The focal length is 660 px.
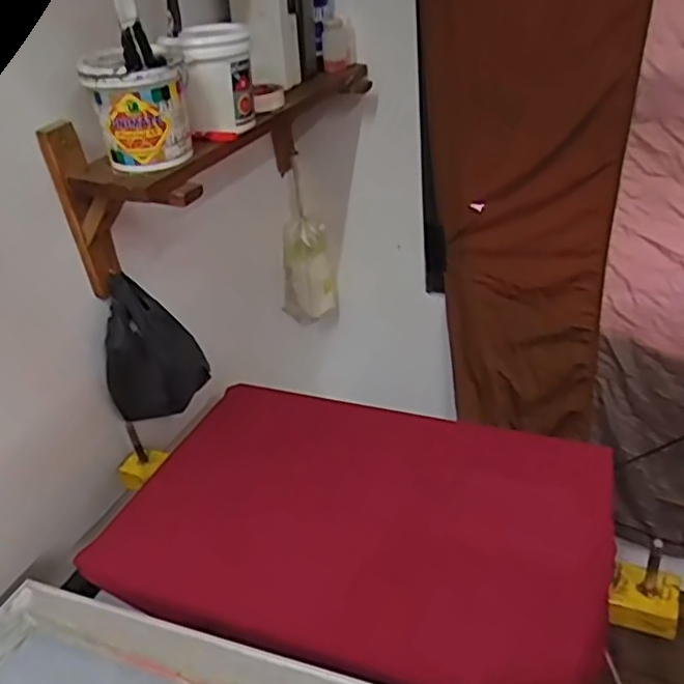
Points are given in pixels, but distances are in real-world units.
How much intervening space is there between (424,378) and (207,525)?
0.824m

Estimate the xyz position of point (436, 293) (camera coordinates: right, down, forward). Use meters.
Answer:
(0.212, -0.108, 1.478)

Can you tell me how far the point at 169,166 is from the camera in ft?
2.734

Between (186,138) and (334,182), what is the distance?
0.584 m

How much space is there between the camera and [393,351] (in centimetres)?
166.7

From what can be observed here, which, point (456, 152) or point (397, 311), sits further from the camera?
point (397, 311)

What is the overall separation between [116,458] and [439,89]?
84.6 centimetres

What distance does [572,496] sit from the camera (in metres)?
0.836

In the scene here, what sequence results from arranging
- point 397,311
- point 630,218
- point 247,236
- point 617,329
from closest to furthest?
point 630,218, point 617,329, point 247,236, point 397,311

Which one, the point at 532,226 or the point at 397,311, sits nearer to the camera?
the point at 532,226

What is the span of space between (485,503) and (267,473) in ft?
1.090

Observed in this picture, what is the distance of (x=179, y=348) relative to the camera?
104.2 centimetres

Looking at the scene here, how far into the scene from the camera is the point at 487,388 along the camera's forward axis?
1492 mm

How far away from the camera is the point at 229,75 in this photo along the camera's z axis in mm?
889

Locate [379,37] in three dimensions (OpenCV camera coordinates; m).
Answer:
(0.066, -0.534, 1.159)

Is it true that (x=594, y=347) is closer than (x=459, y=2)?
No

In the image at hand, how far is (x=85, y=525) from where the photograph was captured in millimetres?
1078

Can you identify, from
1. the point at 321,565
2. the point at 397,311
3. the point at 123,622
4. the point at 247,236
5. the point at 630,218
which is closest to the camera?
the point at 123,622

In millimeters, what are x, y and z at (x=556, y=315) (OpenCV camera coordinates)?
(432, -53, 1330)

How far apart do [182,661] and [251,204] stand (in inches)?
37.25

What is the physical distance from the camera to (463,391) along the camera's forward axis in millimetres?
1532

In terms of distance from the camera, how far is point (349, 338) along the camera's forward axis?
5.576 feet

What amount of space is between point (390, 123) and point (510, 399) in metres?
0.654
